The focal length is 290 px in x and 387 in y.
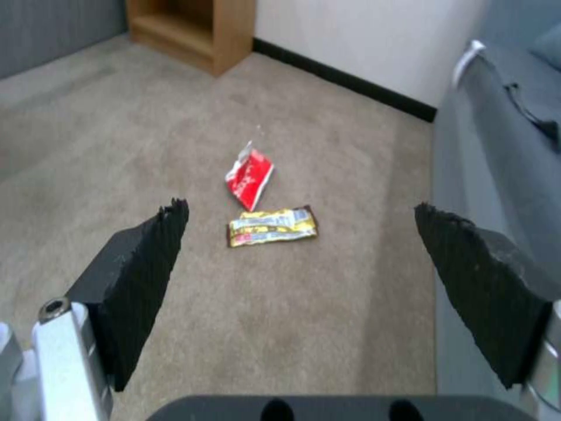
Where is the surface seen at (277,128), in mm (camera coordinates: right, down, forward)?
(-15, -203, 938)

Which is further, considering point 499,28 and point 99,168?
point 499,28

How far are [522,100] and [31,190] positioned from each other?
0.932 meters

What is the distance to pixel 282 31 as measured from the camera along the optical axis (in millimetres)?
1249

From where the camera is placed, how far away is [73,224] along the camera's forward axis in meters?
0.571

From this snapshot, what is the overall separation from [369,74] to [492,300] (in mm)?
1231

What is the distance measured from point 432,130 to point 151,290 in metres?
1.256

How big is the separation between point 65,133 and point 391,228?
2.833ft

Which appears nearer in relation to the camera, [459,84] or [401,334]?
[401,334]

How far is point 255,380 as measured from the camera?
0.456m

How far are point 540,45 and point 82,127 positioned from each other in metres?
1.240

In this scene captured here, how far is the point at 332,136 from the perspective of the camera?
0.969 meters

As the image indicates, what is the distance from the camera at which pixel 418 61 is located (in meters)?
1.107

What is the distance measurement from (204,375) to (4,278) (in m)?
0.365

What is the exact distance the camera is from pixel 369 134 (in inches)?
40.20

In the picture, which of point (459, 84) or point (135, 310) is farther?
point (459, 84)

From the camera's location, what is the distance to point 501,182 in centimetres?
40.1

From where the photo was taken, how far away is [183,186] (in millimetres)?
693

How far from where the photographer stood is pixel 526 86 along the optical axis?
0.494m

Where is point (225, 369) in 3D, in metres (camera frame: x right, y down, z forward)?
(-0.091, 0.190, 0.457)

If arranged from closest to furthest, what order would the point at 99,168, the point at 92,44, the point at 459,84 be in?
1. the point at 99,168
2. the point at 459,84
3. the point at 92,44

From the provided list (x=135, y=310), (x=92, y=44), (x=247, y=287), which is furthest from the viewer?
(x=92, y=44)

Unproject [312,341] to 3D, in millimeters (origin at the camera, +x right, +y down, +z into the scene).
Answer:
(55, 176, 515)
